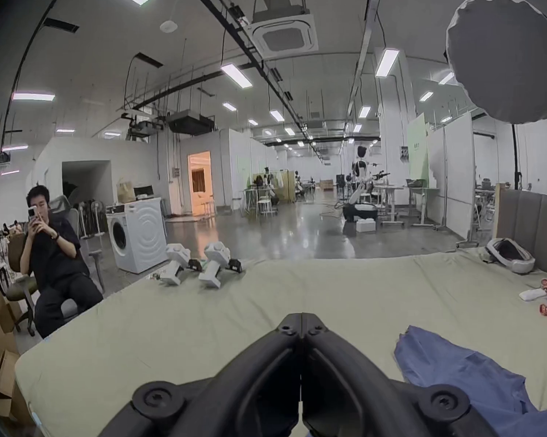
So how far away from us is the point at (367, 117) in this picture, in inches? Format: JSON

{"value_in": 257.9}

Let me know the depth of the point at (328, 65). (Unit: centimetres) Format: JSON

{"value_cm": 544.6}

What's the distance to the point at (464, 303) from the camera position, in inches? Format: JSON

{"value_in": 16.9}

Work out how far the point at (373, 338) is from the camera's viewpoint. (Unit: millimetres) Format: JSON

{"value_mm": 423}

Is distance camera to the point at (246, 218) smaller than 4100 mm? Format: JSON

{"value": false}

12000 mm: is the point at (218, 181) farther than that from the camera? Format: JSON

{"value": false}

